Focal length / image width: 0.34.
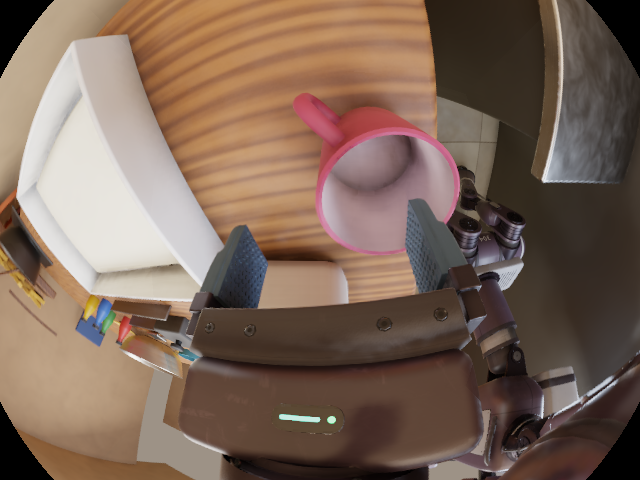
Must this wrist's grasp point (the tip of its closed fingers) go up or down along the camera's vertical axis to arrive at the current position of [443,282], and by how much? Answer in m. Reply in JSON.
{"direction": "down", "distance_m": 0.020}

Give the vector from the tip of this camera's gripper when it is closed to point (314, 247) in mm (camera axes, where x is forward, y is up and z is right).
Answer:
(151, -13, -13)

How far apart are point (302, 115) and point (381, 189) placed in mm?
130

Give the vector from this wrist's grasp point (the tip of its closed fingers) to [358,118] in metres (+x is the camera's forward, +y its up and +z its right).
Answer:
(-0.004, 0.078, 0.020)

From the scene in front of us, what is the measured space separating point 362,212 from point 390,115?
8.8 cm

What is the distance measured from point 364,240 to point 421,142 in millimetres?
89

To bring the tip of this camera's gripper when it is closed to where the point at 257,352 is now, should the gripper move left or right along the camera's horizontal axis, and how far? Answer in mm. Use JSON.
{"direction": "left", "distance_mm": 25}

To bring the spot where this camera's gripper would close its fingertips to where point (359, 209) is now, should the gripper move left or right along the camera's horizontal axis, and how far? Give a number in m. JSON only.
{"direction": "right", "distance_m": 0.030}

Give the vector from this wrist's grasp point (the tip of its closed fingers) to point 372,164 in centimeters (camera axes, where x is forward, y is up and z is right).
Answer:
(6.3, 7.0, 4.5)

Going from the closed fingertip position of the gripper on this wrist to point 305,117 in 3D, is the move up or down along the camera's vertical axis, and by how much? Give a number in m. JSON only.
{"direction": "up", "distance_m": 0.063}

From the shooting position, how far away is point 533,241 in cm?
66.0

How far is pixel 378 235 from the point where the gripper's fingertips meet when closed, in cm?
5.5

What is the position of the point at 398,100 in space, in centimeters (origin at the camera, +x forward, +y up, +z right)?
(15.4, 12.3, 6.9)

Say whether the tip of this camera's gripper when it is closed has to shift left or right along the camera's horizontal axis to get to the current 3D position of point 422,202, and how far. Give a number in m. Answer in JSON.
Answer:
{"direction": "right", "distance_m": 0.049}

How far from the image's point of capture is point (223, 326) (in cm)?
6.8

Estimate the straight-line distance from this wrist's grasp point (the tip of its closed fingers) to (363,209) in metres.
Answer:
0.073

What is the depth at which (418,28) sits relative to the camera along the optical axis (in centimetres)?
10.4

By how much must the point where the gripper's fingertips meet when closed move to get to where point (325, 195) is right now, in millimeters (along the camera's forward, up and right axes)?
(20, 29, -2)

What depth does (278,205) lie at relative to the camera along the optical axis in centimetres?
23.8

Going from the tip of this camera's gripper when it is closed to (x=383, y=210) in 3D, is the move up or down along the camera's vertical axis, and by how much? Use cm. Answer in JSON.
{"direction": "up", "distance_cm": 2.4}
